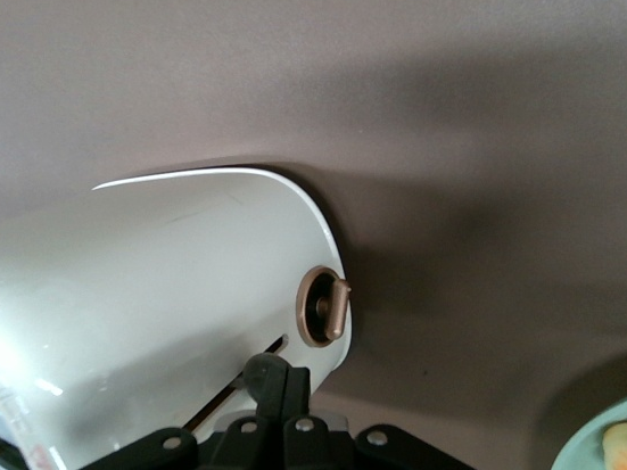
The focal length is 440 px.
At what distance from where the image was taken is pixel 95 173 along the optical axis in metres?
0.348

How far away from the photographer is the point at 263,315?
0.183m

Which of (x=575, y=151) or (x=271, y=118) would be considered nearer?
(x=575, y=151)

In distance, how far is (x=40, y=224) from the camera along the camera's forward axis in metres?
0.181

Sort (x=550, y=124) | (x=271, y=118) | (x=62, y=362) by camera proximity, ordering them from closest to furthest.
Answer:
(x=62, y=362) → (x=550, y=124) → (x=271, y=118)

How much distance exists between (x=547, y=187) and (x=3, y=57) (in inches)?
16.21

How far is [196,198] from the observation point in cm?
20.3

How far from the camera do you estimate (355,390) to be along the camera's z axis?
0.285m

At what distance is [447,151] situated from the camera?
0.199 meters

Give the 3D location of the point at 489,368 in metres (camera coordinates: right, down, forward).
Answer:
(0.092, 0.070, 0.227)

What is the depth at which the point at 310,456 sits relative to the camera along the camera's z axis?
0.312 feet

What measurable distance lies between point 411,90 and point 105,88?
221mm

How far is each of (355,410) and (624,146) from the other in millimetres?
217

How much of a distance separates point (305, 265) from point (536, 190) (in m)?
0.108

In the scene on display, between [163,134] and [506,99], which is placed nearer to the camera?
[506,99]

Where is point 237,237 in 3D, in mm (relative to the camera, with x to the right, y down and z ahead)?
(-33, 1, 189)

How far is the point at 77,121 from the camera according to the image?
1.102 ft

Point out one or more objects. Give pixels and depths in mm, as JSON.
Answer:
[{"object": "button", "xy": [326, 306], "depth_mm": 213}, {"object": "toaster", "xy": [167, 302], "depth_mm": 153}]
